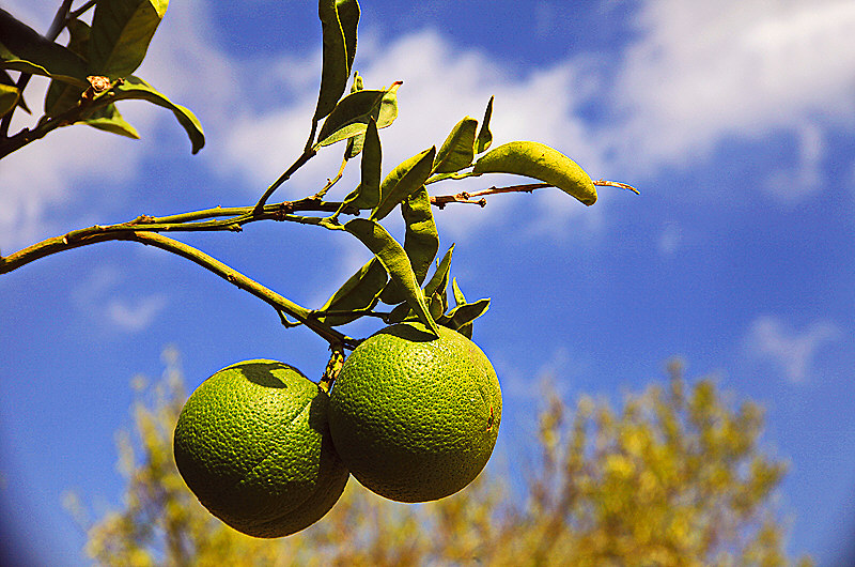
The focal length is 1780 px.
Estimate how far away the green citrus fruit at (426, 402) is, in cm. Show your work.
Endpoints: (415, 323), (415, 503)
Real size ≈ 6.7 cm
Apparent size = 503 - 323 = 180 px
Distance = focal length · real size / apparent size = 1780 · 6.7 / 180 = 66.3 cm
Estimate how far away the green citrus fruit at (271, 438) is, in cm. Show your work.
Endpoints: (262, 359), (262, 539)
Real size ≈ 6.9 cm
Apparent size = 539 - 359 = 180 px
Distance = focal length · real size / apparent size = 1780 · 6.9 / 180 = 68.2 cm
